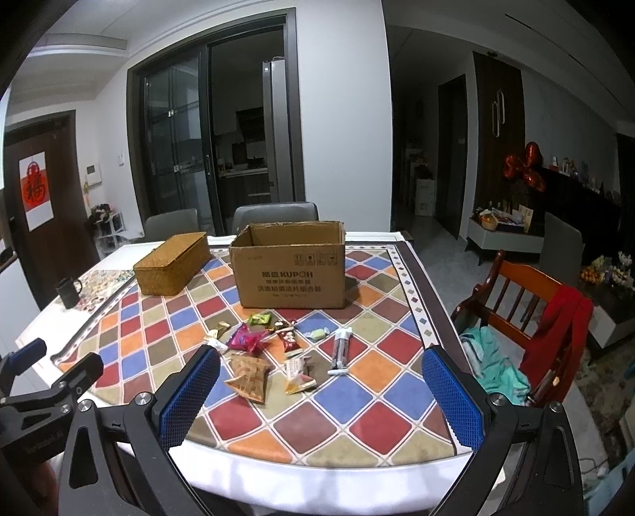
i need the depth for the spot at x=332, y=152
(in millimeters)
~1446mm
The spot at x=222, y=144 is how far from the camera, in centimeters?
~346.1cm
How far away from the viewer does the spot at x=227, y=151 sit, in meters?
~3.553m
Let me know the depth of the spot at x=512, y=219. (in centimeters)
~190.3cm
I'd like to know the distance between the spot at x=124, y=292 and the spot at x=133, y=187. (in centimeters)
~167.1cm
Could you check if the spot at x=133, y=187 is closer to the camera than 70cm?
No
